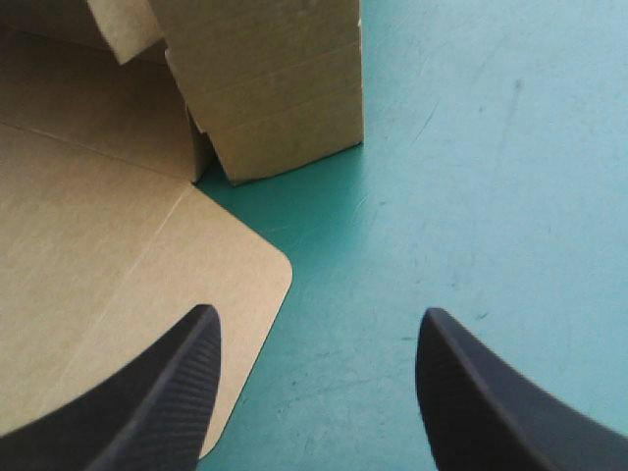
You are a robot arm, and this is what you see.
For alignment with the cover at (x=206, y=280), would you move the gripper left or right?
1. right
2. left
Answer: 2
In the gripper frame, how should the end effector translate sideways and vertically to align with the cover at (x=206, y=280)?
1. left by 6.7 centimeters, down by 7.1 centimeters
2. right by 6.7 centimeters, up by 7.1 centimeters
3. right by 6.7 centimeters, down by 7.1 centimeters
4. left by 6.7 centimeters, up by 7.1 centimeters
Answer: 1
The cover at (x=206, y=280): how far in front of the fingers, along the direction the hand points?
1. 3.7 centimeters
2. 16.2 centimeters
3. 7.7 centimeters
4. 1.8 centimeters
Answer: 2
